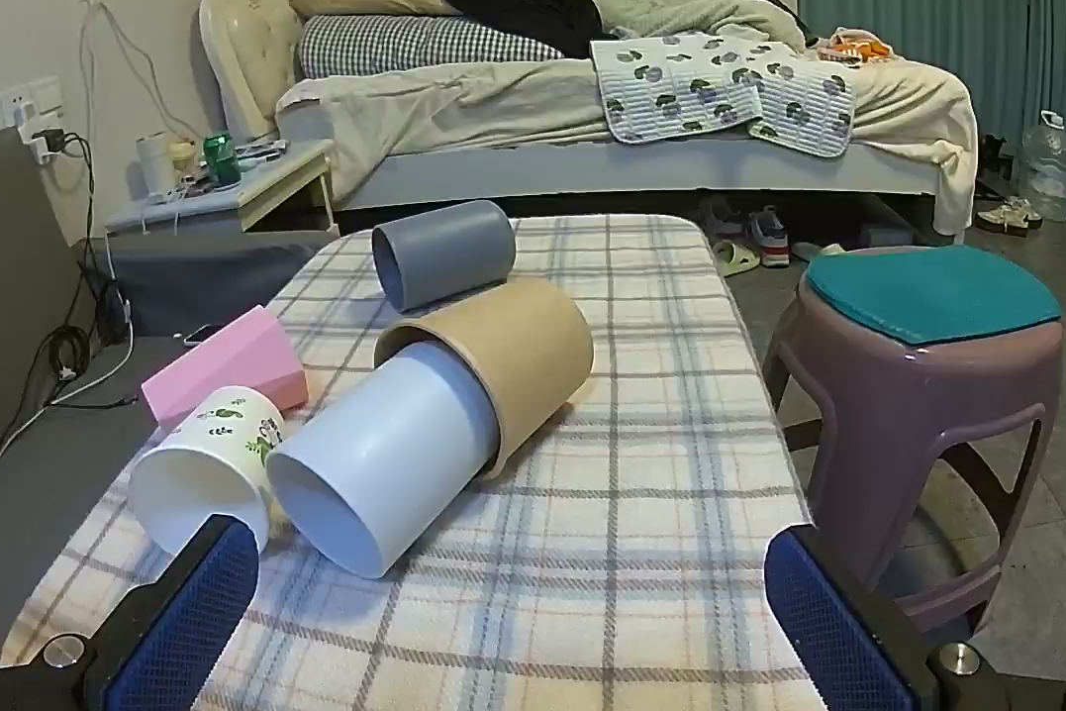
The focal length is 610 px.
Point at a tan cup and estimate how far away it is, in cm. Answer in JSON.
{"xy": [504, 363], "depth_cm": 28.0}
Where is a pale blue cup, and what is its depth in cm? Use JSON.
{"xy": [380, 467], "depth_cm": 23.4}
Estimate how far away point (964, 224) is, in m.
1.372
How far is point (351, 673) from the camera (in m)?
0.212
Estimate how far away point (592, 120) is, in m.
1.456
